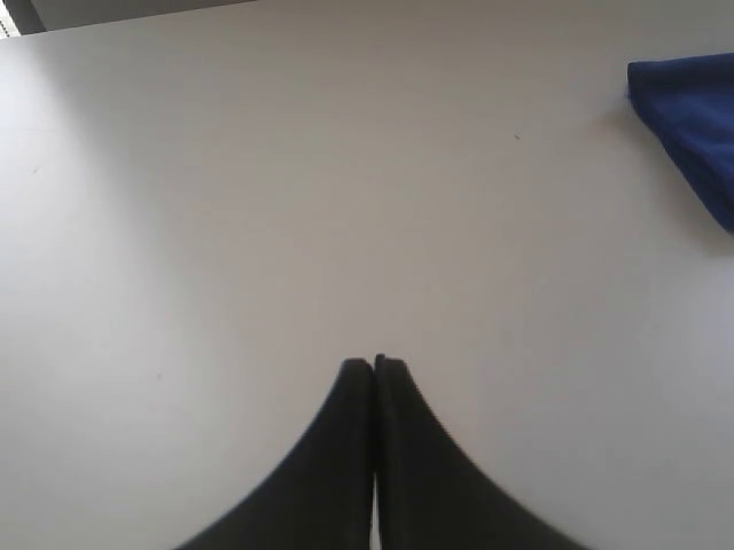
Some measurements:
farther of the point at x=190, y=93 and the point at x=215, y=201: the point at x=190, y=93
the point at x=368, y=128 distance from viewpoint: 42.5 cm
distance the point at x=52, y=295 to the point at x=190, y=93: 24.0 cm
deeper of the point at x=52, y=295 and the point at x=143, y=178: the point at x=143, y=178
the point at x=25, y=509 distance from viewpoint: 23.3 cm
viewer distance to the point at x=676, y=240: 30.6 cm
